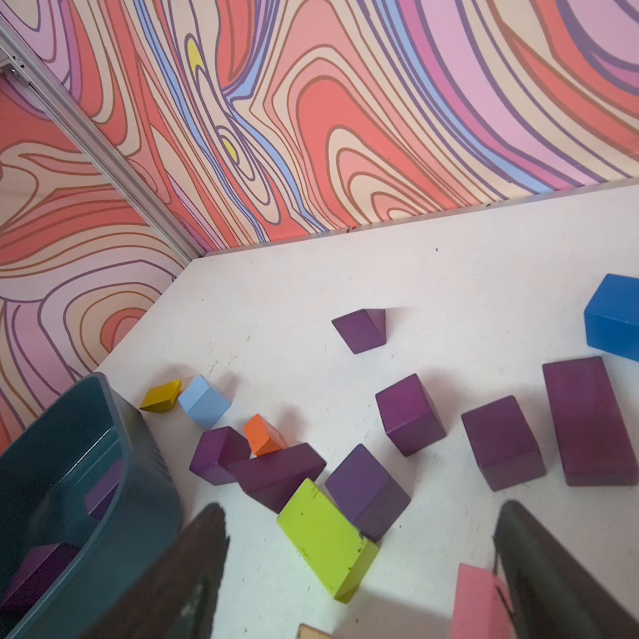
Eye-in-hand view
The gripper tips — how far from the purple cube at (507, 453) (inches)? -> roughly 4.1 inches
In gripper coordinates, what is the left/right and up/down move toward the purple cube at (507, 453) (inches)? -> right by 2.7 inches and down by 1.7 inches
